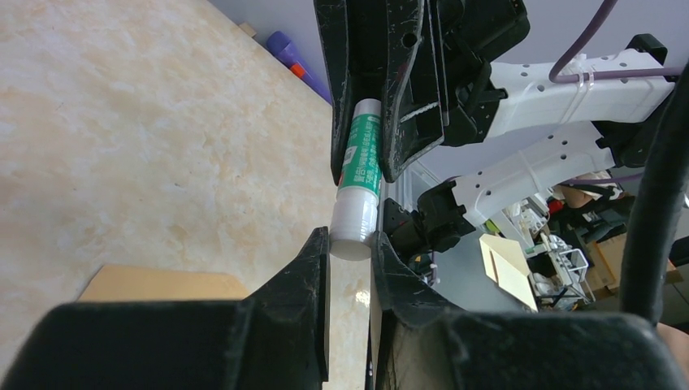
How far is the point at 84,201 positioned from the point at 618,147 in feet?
1.878

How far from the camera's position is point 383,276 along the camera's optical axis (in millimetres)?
93

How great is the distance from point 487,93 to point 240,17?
1.806 ft

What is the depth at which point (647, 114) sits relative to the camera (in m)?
0.365

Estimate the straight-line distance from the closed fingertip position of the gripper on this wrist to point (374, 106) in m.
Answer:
0.075

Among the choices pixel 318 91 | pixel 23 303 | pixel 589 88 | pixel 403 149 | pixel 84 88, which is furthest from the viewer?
pixel 318 91

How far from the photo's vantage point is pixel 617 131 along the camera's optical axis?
1.342ft

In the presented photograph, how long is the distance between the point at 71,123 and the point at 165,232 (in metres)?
0.140

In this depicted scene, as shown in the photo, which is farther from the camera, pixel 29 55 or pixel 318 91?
pixel 318 91

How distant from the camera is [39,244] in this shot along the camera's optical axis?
27.6 centimetres

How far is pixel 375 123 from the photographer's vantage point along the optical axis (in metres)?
0.178

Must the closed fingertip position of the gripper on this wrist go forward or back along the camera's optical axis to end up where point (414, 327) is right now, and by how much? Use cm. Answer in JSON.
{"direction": "back", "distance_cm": 10.7}

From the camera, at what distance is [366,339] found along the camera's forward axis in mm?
468

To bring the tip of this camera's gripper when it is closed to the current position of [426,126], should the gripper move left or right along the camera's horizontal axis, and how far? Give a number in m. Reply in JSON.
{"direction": "right", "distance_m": 0.048}

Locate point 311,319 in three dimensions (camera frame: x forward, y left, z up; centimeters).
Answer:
(6.4, 0.7, -2.3)

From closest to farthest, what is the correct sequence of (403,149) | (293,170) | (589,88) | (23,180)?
1. (403,149)
2. (23,180)
3. (589,88)
4. (293,170)

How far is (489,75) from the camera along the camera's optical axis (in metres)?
0.313

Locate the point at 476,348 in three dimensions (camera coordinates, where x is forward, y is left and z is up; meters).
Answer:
(0.031, -0.011, -0.014)

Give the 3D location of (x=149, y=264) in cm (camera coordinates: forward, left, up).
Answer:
(32.6, 18.7, -6.5)

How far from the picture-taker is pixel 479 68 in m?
0.307

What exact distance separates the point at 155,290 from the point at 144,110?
0.214 meters

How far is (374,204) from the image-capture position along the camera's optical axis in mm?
151

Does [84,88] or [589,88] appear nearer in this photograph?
[589,88]

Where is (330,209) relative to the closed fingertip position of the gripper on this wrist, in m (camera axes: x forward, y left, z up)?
(0.405, 0.031, -0.003)

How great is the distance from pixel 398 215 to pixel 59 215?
0.498m

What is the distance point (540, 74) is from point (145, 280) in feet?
1.399
